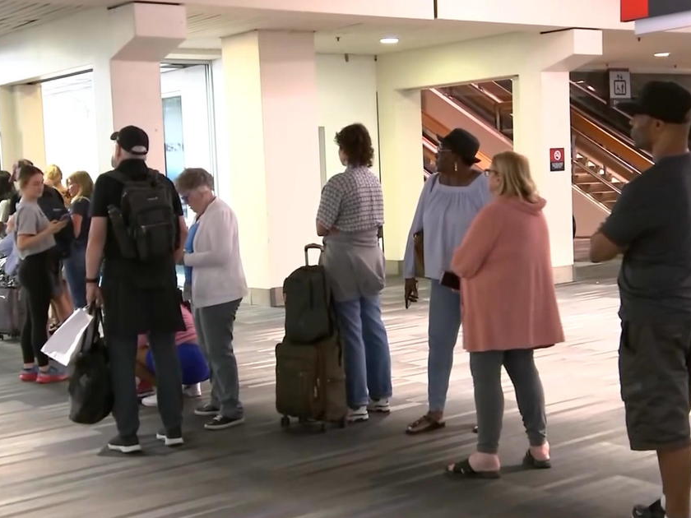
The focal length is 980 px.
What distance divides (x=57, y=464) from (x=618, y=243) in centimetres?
286

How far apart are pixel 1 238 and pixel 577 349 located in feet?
15.1

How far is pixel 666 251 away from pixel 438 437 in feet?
6.65

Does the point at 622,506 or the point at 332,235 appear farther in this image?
the point at 332,235

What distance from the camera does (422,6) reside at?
9.54 meters

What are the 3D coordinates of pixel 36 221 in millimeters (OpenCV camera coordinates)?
(-1944, -236, 6151)

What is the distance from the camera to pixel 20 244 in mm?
6059

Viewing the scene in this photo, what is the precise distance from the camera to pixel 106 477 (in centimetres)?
437

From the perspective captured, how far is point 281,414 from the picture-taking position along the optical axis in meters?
5.33

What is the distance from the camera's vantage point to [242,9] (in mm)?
8495

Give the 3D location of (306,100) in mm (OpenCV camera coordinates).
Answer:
(-406, -1642, 10204)

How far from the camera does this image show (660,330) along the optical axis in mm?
3120

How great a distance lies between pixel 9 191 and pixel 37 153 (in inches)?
120

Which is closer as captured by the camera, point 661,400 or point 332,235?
point 661,400

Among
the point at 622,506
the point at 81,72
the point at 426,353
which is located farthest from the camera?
the point at 81,72

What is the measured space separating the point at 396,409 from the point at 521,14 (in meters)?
6.14

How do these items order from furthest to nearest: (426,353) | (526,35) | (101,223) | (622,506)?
(526,35), (426,353), (101,223), (622,506)

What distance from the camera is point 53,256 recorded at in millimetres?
6324

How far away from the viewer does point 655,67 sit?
1779 cm

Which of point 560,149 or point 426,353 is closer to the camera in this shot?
point 426,353

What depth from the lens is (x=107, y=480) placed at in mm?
4314

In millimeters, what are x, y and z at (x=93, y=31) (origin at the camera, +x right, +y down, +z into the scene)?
(-2196, -1981, 8524)

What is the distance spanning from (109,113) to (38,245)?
255cm
